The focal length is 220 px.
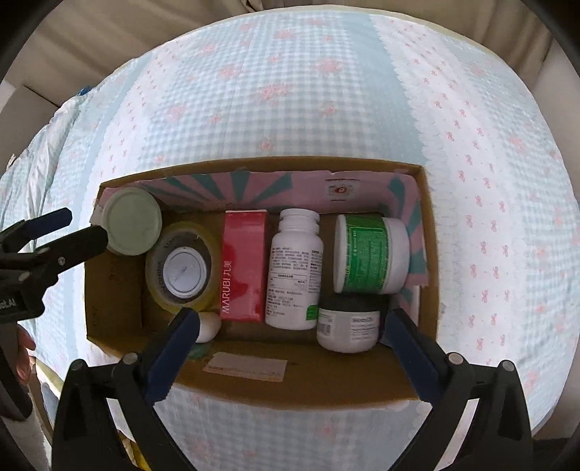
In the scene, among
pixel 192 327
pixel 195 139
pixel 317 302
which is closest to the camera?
pixel 192 327

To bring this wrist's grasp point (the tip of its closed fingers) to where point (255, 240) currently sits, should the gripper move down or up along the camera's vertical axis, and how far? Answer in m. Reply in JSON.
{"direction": "up", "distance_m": 0.041}

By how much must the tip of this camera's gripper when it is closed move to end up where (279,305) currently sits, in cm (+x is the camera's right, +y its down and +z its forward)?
(-0.8, 0.9, 3.7)

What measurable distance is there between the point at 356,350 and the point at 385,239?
85 mm

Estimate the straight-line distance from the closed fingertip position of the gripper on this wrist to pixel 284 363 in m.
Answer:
0.06

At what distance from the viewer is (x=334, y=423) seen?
17.4 cm

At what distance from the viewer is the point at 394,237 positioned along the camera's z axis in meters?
0.14

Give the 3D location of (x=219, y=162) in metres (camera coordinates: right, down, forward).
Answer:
(-0.046, -0.056, 0.135)

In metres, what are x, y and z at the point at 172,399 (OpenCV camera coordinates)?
(-0.147, 0.193, 0.203)

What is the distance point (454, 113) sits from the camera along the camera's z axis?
0.649 feet

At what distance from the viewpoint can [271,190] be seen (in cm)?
16.5

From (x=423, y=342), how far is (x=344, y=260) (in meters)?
0.08

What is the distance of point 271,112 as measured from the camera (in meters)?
0.23

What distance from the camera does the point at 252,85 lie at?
0.25 m

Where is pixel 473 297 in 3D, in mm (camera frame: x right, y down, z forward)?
(197, 54, 173)

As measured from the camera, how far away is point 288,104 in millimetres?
233

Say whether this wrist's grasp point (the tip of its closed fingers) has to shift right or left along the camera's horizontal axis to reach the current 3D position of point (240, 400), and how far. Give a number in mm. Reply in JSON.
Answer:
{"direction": "left", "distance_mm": 30}

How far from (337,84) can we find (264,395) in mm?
330

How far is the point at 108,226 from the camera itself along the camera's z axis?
0.494 ft

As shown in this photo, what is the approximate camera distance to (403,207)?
147 millimetres

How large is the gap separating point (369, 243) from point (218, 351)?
14.9 centimetres

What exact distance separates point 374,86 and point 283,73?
12.7cm

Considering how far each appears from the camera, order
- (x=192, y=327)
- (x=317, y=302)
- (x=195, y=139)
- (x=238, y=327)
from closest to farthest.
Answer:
1. (x=192, y=327)
2. (x=317, y=302)
3. (x=238, y=327)
4. (x=195, y=139)

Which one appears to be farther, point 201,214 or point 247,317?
point 201,214

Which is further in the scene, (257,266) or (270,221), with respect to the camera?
(270,221)

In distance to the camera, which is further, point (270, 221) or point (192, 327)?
point (270, 221)
